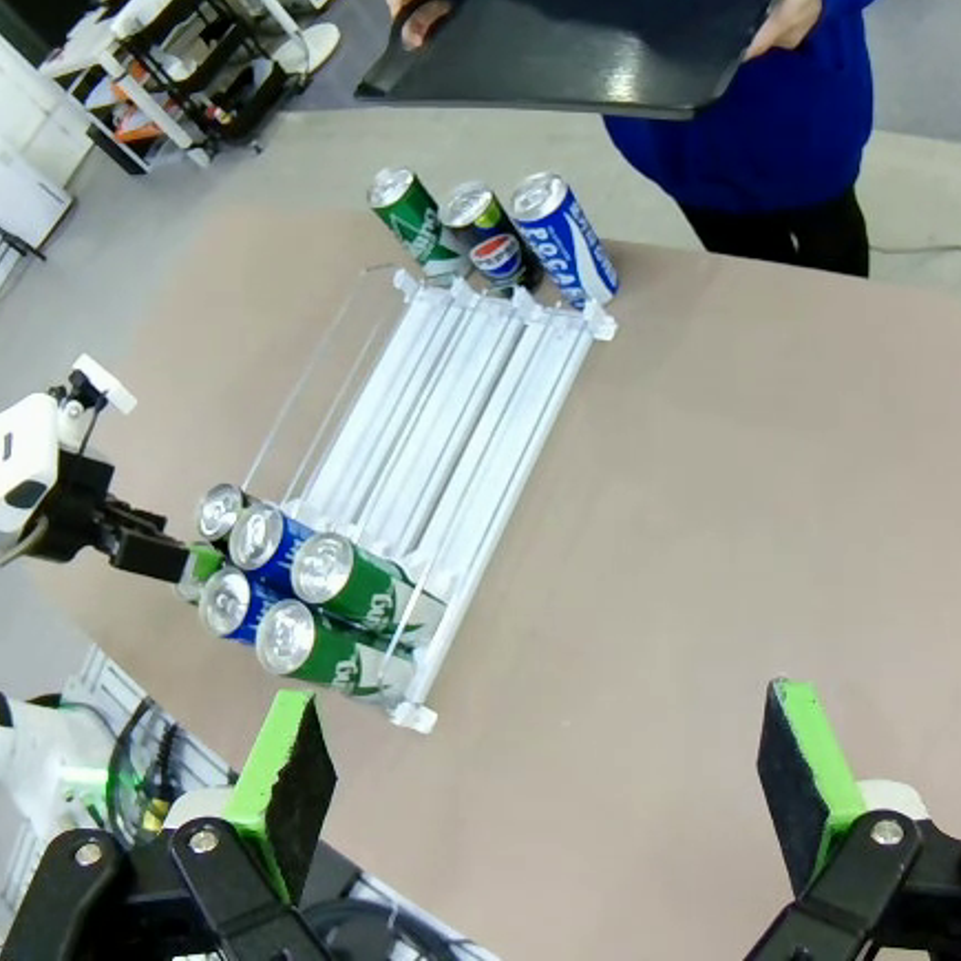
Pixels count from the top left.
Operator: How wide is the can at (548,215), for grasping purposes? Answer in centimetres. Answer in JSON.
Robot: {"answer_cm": 5.2}
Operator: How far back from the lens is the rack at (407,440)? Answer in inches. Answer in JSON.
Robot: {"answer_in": 28.6}
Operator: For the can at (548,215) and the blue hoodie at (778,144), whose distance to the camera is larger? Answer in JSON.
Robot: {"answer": "blue hoodie"}
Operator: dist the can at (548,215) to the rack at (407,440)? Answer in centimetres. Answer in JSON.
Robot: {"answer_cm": 24.5}
